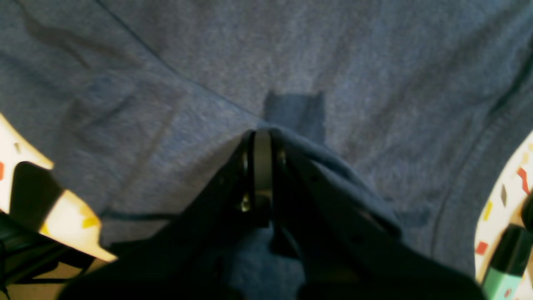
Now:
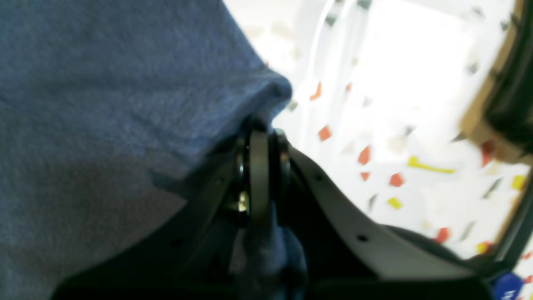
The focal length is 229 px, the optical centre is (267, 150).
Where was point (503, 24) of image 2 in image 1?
out of view
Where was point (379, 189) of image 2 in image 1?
out of view
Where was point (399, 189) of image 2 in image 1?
out of view
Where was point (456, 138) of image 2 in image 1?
out of view
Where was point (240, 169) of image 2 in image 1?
on the gripper
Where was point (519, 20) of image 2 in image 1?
out of view
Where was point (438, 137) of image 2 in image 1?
out of view
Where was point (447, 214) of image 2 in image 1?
out of view
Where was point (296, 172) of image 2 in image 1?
on the gripper
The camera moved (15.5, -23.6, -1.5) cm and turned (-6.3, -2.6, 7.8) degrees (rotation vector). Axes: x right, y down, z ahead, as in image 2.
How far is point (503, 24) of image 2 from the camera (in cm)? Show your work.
Match in image 1: out of view, so can't triangulate
Depth by eye ≈ 13.6 cm
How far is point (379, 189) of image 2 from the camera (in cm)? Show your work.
Match in image 1: out of view, so can't triangulate
Depth by eye ≈ 14.7 cm
